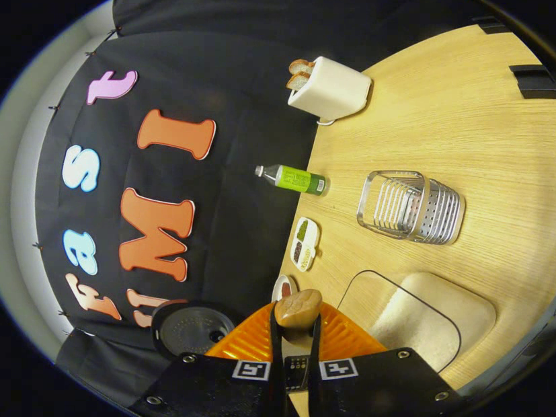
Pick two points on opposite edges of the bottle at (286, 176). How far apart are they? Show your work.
Actual size ≈ 18.7 cm
Opposite edges: (255, 170), (325, 185)
Apparent size = √((325 - 255)² + (185 - 170)²) = 72 px
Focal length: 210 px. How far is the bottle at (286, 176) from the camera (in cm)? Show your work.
Depth = focal length · actual size / apparent size = 210 · 18.7 / 72 = 54.5 cm
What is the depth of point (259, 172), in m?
0.52
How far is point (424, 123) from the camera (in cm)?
27.3
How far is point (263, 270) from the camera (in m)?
0.83
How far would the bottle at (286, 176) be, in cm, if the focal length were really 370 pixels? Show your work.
Depth = focal length · actual size / apparent size = 370 · 18.7 / 72 = 96.1 cm
